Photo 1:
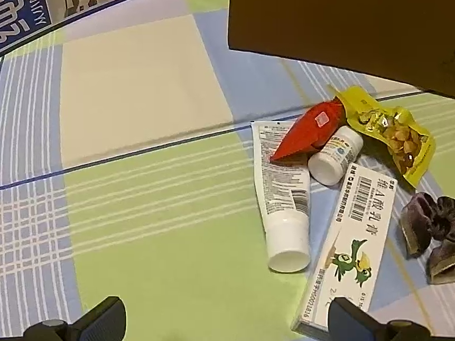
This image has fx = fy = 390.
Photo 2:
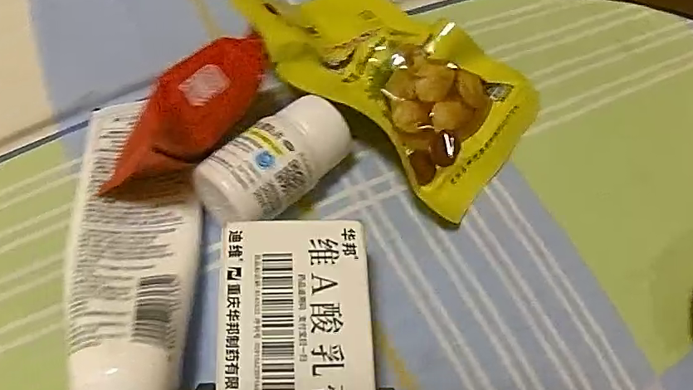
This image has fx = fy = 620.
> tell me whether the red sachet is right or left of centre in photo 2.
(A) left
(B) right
A
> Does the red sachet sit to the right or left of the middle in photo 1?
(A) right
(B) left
A
